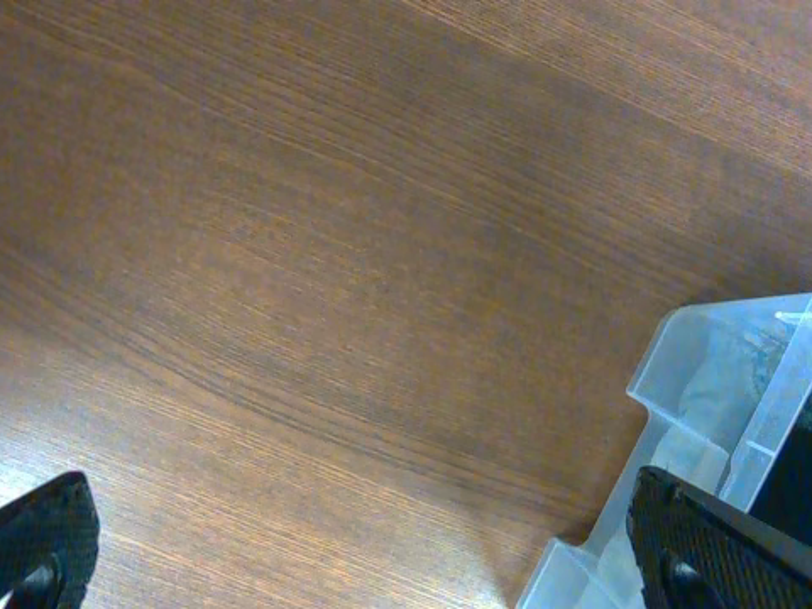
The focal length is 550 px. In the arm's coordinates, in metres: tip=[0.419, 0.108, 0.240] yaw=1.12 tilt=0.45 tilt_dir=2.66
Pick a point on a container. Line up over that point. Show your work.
Container: pixel (740, 354)
Going straight down, the gripper lands at: (357, 356)
Gap right in the image ≈ 0.196 m
Gap up in the image ≈ 0.010 m
Image right, in the arm's axes = (cos(yaw), sin(yaw)) = (cos(1.12), sin(1.12)) = (0.436, 0.900)
Image up, in the arm's axes = (-sin(yaw), cos(yaw)) = (-0.900, 0.436)
Move = gap right × image right + gap up × image up = 0.196 × (0.436, 0.900) + 0.010 × (-0.900, 0.436) = (0.076, 0.181) m
Target = tip + move = (0.419, 0.108) + (0.076, 0.181) = (0.495, 0.289) m
Length of the move = √(0.076² + 0.181²) = 0.196 m
Already lined up (within 0.02 m)? 0.196 ≥ 0.02, so no
